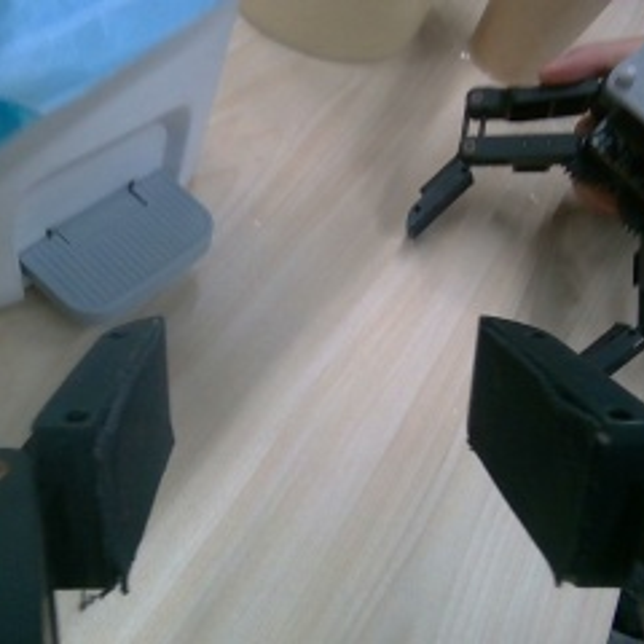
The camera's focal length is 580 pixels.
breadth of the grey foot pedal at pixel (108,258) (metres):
0.041
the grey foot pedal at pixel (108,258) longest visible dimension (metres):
0.067
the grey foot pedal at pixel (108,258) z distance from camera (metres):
0.212
